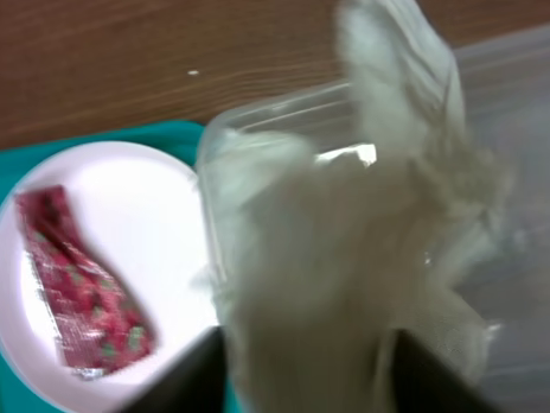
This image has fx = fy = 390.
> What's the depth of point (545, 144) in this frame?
22.2 cm
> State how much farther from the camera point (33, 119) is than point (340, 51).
4.8 cm
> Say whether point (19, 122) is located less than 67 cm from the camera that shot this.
Yep
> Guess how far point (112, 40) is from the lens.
28.9 cm
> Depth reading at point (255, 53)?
26.6 cm
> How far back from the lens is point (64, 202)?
27.7 cm
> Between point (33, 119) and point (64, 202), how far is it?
7.6 cm
